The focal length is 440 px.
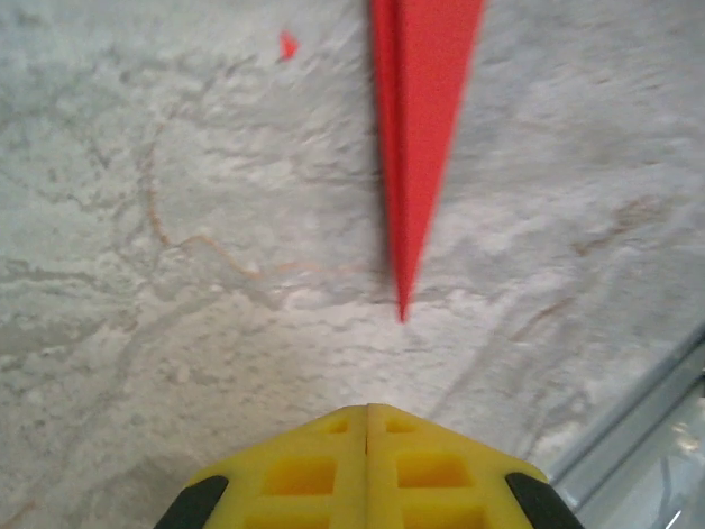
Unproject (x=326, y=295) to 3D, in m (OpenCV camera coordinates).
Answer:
(-0.006, 0.007, 0.099)

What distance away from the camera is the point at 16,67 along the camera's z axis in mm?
62

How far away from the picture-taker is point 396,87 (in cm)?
9.3

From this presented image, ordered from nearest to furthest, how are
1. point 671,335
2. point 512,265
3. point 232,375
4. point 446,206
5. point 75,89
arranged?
point 75,89, point 232,375, point 446,206, point 512,265, point 671,335

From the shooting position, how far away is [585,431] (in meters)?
0.185

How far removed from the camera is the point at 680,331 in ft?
0.736

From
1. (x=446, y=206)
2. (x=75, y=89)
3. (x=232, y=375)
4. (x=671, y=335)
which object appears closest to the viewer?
(x=75, y=89)

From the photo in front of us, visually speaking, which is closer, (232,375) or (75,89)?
(75,89)

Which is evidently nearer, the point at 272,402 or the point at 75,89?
the point at 75,89

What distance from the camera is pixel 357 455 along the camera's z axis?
0.069m

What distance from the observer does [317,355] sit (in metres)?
0.101

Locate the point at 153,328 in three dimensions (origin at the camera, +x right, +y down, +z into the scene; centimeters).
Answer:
(-3.6, 1.2, 7.9)

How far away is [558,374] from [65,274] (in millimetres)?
159

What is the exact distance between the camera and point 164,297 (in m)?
0.080

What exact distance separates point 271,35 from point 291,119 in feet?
0.050

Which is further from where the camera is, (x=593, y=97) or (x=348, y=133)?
(x=593, y=97)

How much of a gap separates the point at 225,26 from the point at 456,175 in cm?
6.4

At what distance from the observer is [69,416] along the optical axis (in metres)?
0.075

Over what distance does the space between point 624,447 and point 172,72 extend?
0.249 meters

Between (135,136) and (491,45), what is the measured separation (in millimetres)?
88

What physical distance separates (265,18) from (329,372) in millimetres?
75

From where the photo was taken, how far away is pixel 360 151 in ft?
0.315

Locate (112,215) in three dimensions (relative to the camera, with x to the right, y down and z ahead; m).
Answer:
(-0.039, -0.008, 0.072)
